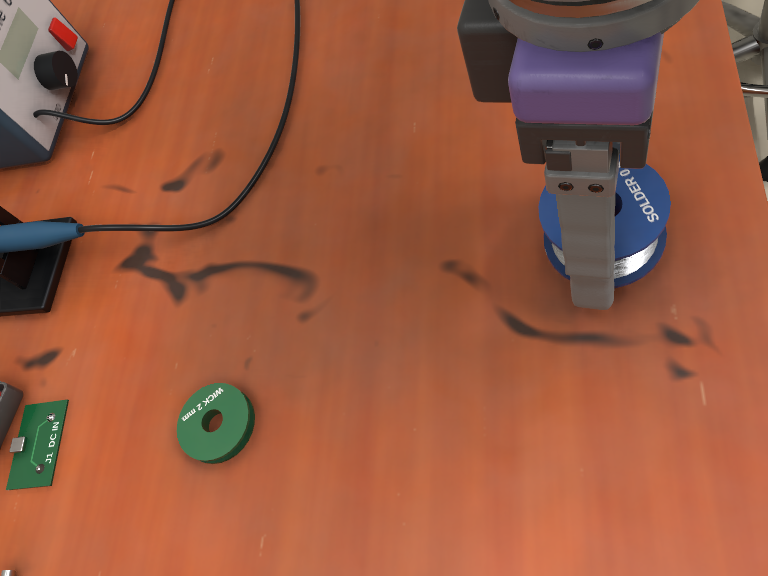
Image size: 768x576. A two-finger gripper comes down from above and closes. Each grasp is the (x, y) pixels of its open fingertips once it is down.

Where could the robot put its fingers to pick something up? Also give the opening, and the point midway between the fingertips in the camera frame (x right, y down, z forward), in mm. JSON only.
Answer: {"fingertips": [[184, 478], [249, 372]], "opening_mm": 64, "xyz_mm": [-89, 73, 368]}

